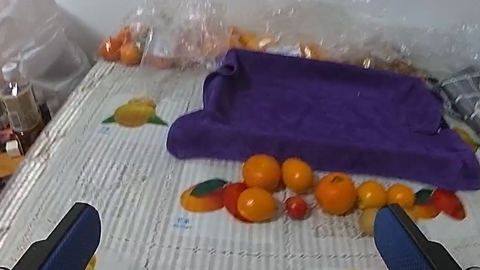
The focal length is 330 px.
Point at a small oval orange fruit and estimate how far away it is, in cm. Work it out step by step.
Location: (262, 171)
Endpoints: (242, 167), (280, 174)
Span in pixels = sqrt((280 - 242)^2 + (174 - 167)^2) = 39 px
True span ≈ 4.0 cm
Distance from the camera = focal length * true span / span in pixels = 330 * 4.0 / 39 = 33.8 cm
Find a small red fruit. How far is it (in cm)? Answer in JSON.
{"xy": [233, 190], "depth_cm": 32.8}
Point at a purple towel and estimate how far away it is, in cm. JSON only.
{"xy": [333, 115], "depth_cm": 44.4}
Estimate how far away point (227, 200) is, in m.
0.316
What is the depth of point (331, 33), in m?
0.541
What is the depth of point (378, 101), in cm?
47.8
